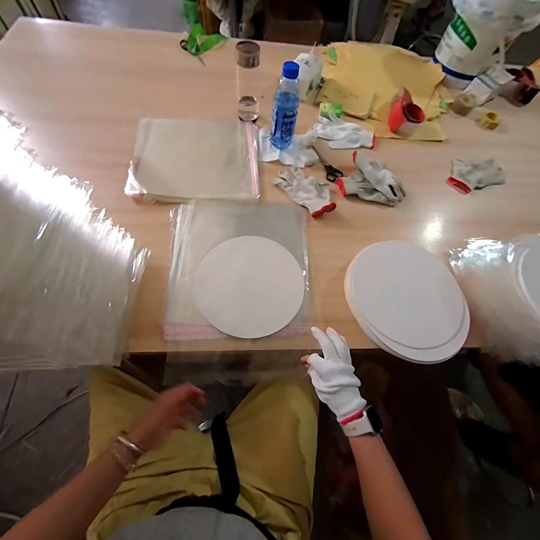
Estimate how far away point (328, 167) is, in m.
0.734
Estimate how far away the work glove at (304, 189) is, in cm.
66.7
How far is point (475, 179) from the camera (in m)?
0.756
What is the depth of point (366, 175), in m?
0.683
